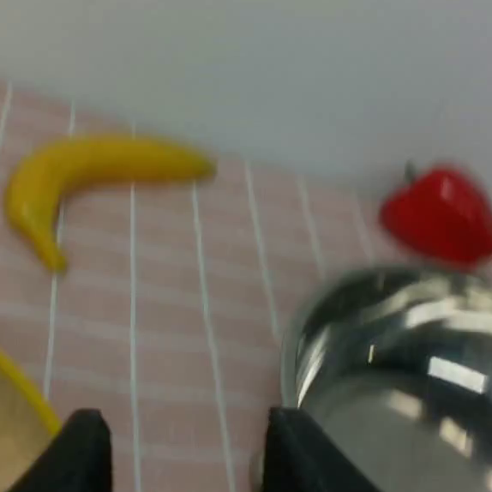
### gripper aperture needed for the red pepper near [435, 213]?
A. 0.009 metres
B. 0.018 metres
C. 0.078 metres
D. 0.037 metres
C

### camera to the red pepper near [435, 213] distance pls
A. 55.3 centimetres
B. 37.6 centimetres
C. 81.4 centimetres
A

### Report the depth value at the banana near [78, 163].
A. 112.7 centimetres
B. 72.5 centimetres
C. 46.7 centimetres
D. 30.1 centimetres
C

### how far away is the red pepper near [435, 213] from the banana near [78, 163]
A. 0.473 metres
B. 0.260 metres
B

